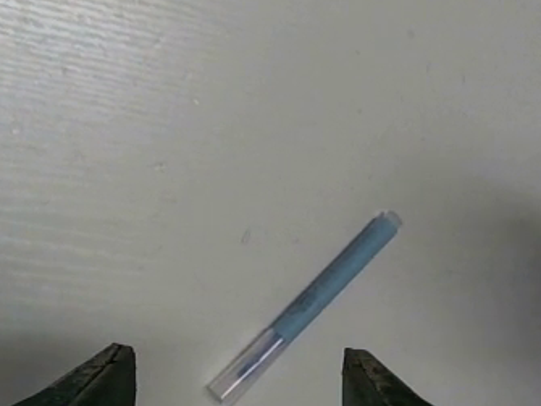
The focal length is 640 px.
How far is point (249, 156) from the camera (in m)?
0.264
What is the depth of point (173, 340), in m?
0.267
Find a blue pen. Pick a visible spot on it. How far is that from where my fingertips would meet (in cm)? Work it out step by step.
Where the fingertips would meet: at (236, 360), depth ≈ 14.9 cm
Blue pen: at (273, 340), depth ≈ 28.6 cm
Ahead = object depth - fingertip depth = 28.6 - 14.9 = 13.7 cm
Right of the fingertips ≈ 1.2 cm
Down from the fingertips ≈ 0.6 cm
Distance = √(ahead² + right² + down²) = √(13.7² + 1.2² + 0.6²) = 13.8 cm
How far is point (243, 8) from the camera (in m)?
0.249
